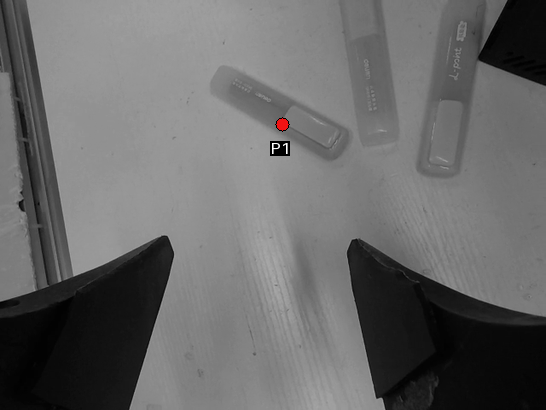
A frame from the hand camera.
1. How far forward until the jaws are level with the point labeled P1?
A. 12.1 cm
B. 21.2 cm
A.
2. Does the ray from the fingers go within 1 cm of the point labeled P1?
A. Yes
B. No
B.
